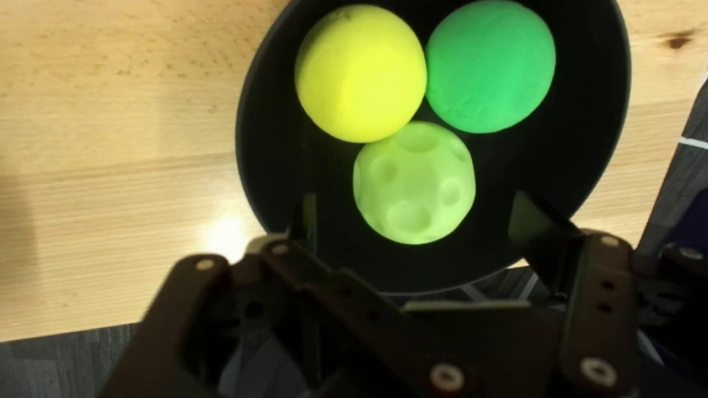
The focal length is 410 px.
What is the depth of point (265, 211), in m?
0.186
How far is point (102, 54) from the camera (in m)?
0.199
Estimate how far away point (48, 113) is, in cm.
21.1
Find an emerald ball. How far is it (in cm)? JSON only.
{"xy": [491, 67], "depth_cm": 17.2}
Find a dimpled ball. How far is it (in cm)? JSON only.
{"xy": [414, 186], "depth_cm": 19.0}
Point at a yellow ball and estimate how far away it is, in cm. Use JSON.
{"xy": [362, 74], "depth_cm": 16.7}
